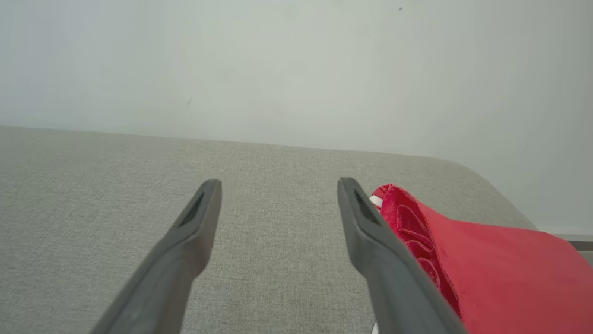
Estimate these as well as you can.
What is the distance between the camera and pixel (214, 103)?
580 millimeters

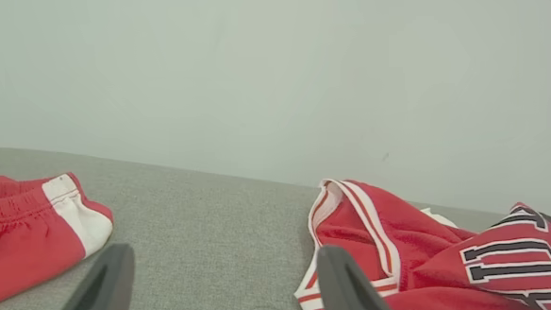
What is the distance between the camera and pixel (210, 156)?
670 millimeters

